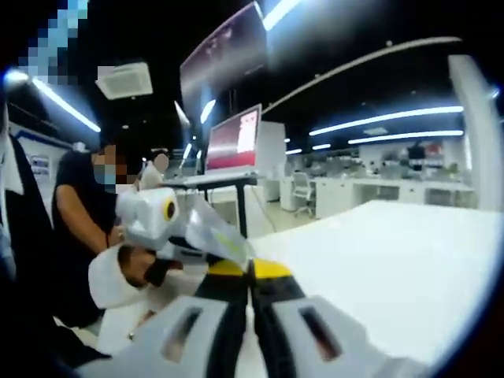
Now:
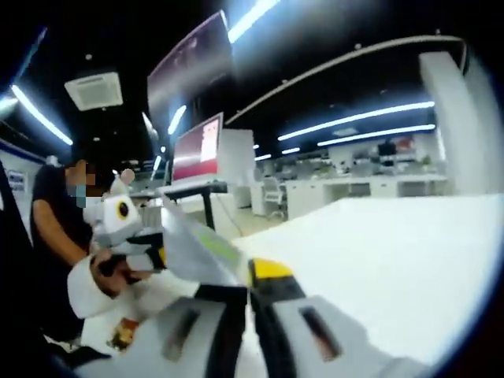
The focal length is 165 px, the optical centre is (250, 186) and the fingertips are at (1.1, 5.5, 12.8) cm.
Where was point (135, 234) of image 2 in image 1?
[174, 233]
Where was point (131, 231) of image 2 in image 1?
[172, 231]
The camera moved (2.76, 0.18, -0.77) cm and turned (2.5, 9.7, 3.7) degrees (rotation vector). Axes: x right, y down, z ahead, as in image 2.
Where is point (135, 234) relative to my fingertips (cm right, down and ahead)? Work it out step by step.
Match in image 1: (174, 233)
Lens distortion: too large to triangulate
Depth by eye ≈ 19.8 cm
Right of the camera ≈ -17.4 cm
Down from the camera ≈ 7.2 cm
Offset = (right, down, depth) - fingertips = (-17.4, 7.2, 19.8) - (1.1, 5.5, 12.8) = (-18.5, 1.7, 7.0) cm
Between the fingers? no
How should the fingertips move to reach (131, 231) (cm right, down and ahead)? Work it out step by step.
Match in image 1: (172, 231)
Lens distortion: too large to triangulate
Depth by eye ≈ 18.9 cm
Right of the camera ≈ -17.5 cm
Down from the camera ≈ 6.5 cm
Offset = (right, down, depth) - fingertips = (-17.5, 6.5, 18.9) - (1.1, 5.5, 12.8) = (-18.6, 1.0, 6.1) cm
Between the fingers? no
